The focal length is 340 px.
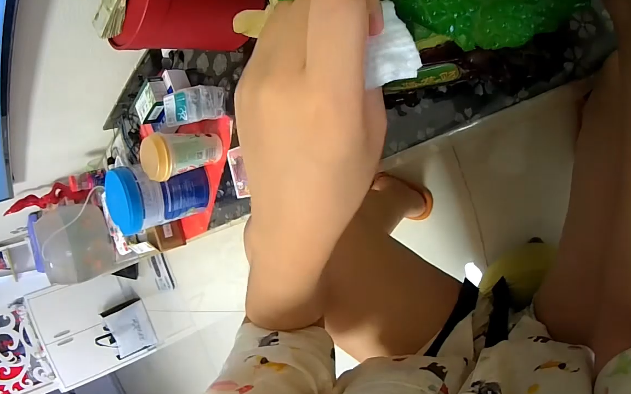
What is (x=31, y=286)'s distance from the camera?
1615 millimetres

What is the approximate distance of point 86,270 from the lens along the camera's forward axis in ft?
3.571

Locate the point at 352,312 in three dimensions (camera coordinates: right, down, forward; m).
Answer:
(0.050, 0.144, 0.406)

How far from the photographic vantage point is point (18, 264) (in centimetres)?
155.5

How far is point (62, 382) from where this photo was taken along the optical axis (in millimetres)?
1596

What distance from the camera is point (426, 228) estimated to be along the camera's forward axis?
764 mm

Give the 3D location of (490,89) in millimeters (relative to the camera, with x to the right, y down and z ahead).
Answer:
(193, -115, 318)

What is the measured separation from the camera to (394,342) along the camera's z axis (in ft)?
1.312

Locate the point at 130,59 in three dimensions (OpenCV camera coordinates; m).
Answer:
(-0.403, -0.317, 0.627)

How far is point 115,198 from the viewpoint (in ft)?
1.724

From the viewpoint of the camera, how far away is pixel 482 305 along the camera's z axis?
0.449 m

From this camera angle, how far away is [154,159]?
48.0 cm
